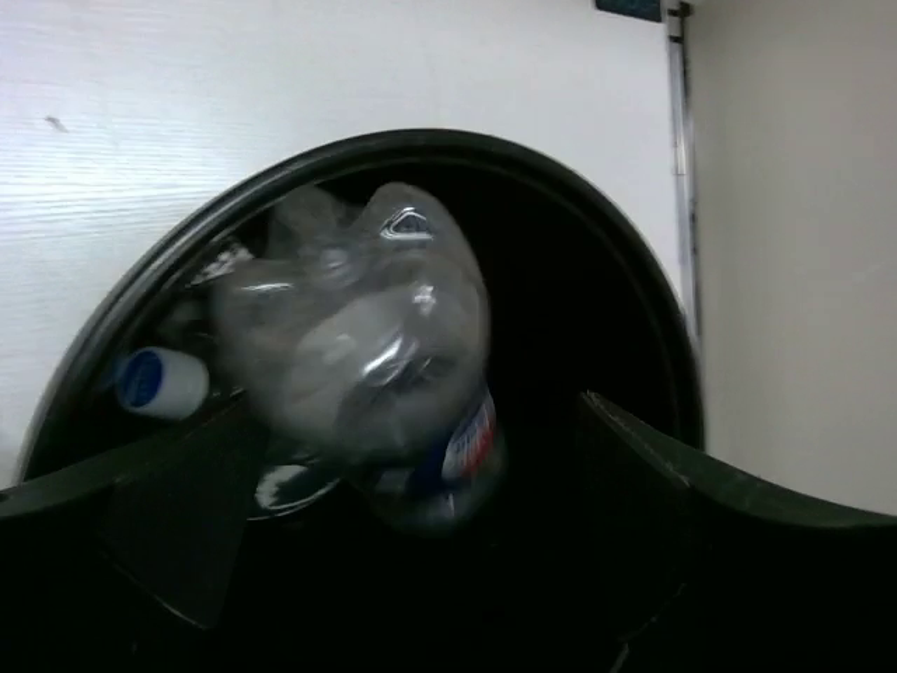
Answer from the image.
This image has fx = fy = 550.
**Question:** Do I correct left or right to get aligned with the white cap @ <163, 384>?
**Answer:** left

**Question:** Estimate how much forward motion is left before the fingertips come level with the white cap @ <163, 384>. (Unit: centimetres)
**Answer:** 5.0

